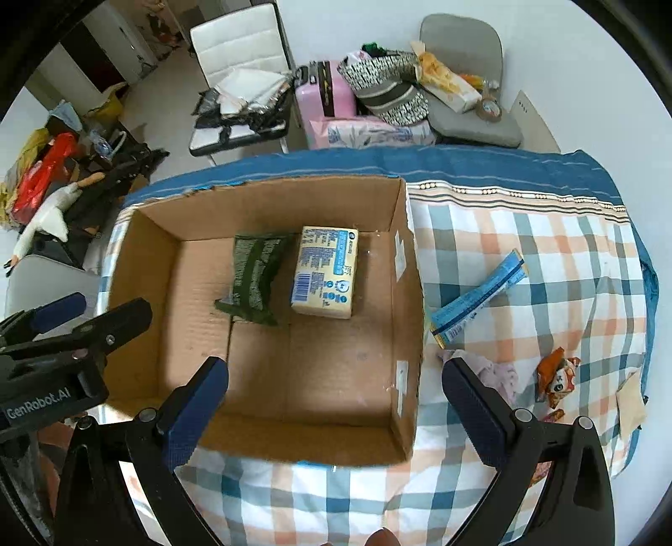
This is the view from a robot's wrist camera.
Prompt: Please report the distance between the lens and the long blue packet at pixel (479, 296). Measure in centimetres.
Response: 27.2

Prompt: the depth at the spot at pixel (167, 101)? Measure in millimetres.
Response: 1663

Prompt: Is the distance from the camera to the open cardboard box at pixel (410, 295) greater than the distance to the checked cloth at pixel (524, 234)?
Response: No

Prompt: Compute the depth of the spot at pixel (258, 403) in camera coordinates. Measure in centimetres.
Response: 27.3

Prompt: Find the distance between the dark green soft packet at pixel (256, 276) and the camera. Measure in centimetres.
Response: 26.8

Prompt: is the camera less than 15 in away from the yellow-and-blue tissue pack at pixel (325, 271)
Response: Yes

